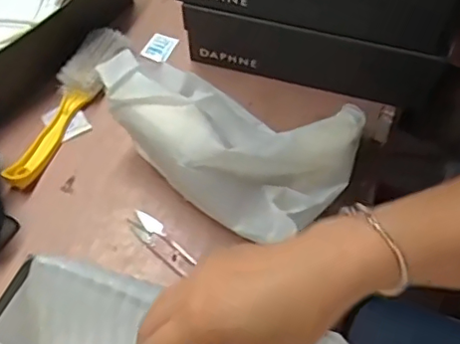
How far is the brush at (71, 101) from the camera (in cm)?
65.7
